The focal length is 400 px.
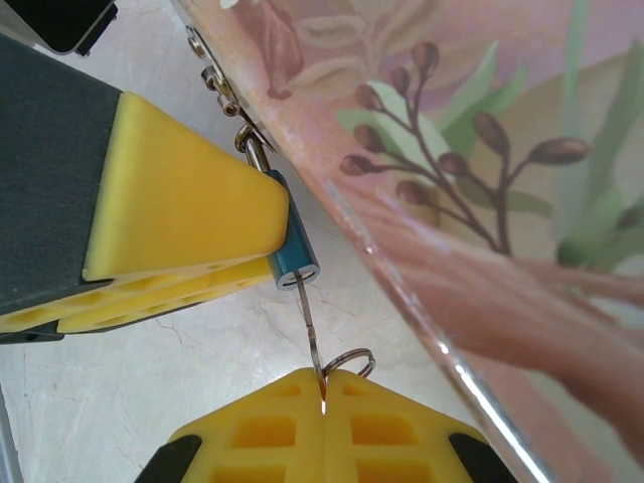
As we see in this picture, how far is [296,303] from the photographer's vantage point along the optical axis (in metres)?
0.179

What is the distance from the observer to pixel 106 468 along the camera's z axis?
21.7cm

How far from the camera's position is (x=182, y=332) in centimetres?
21.2

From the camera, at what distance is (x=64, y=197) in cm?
6.7

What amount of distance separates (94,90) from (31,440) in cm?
29.0

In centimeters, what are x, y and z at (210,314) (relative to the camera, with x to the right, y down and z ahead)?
(-5.5, 3.7, 20.5)

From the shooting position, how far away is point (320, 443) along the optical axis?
0.200 feet

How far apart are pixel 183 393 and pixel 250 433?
14.8cm

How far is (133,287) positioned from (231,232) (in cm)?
2.3

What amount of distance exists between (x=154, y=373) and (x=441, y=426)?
19.1 centimetres

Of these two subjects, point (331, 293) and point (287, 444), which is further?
point (331, 293)

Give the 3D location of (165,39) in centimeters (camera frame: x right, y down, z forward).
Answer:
(-11.7, -15.7, 30.2)

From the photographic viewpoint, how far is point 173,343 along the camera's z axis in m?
0.214

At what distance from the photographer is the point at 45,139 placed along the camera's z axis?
0.223ft

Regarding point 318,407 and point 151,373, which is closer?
point 318,407

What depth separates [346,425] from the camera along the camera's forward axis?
0.219ft

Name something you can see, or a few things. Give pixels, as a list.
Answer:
- small wire ring (352,360)
- slim grey key (310,332)

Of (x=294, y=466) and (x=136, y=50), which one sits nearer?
(x=294, y=466)
